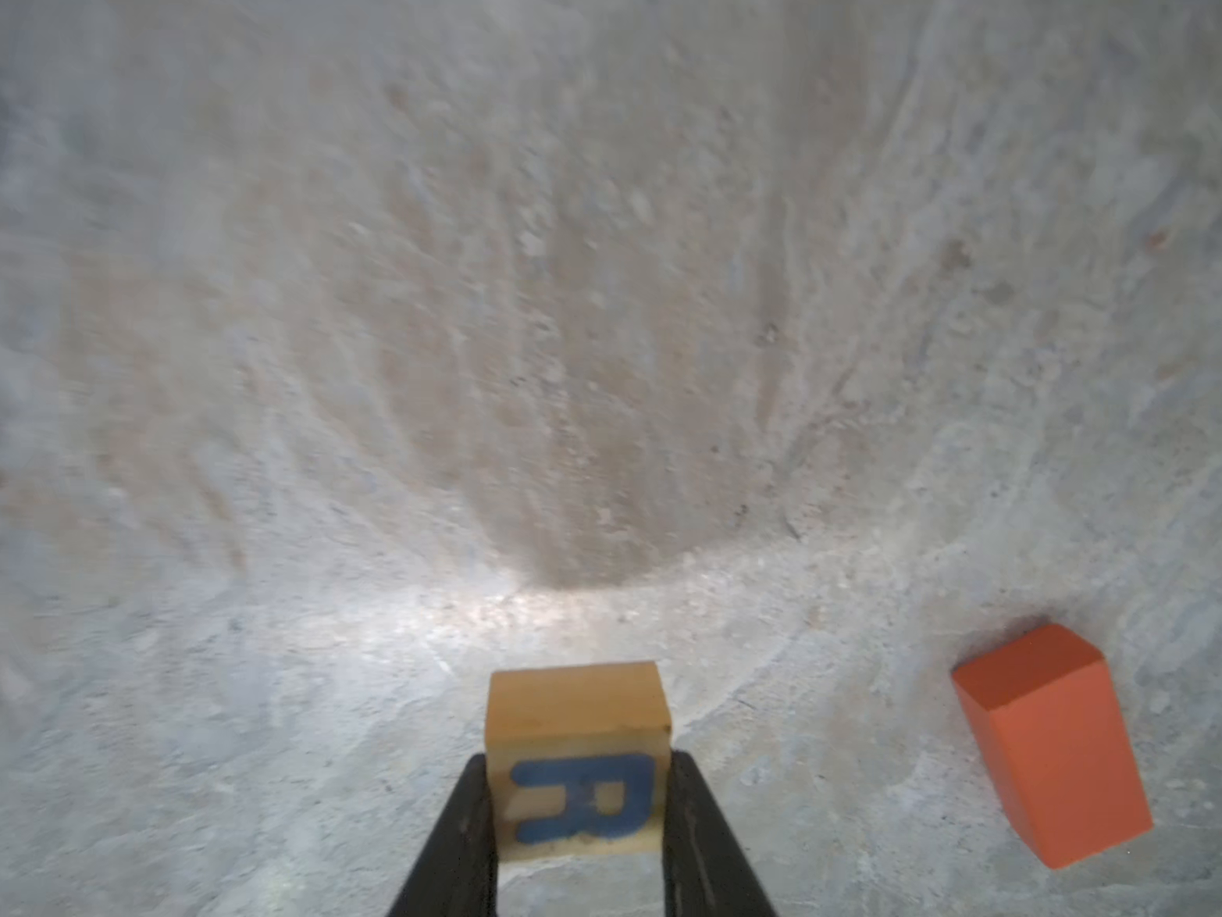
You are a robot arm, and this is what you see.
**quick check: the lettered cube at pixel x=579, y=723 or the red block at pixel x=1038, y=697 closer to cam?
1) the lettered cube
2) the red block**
1

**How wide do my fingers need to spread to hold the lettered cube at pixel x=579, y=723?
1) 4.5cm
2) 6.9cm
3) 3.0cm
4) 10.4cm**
3

